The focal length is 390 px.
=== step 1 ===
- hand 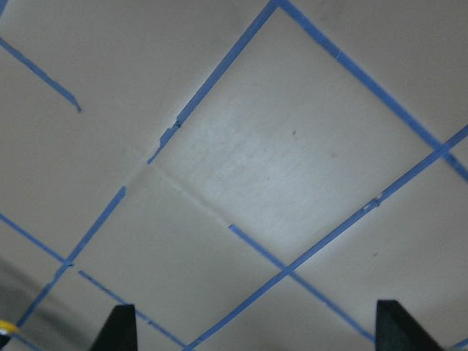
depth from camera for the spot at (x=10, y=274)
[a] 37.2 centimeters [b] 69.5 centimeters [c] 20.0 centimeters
[b] 69.5 centimeters
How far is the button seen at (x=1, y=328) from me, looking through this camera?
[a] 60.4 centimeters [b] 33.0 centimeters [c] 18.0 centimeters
[a] 60.4 centimeters
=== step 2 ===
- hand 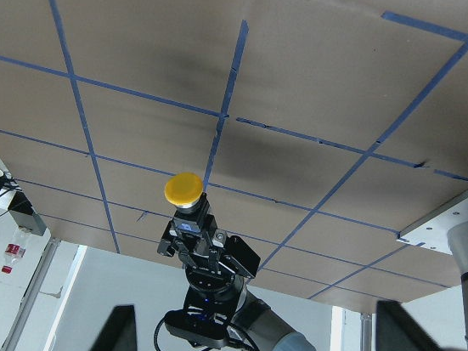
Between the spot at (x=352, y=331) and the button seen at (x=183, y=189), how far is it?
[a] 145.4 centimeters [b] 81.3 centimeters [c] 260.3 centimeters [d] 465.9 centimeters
[a] 145.4 centimeters
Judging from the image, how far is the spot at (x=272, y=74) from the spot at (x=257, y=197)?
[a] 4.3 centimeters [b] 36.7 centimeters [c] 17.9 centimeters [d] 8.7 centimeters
[b] 36.7 centimeters
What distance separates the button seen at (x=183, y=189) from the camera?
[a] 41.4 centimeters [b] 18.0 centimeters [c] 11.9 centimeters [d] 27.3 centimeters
[a] 41.4 centimeters
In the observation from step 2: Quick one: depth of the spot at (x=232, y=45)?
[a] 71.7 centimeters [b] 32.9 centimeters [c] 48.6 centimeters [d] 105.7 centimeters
[c] 48.6 centimeters
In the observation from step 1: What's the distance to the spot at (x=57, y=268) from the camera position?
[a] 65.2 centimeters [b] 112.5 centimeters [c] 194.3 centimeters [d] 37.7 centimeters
[a] 65.2 centimeters
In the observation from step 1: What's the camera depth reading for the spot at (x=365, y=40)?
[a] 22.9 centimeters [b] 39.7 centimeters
[b] 39.7 centimeters
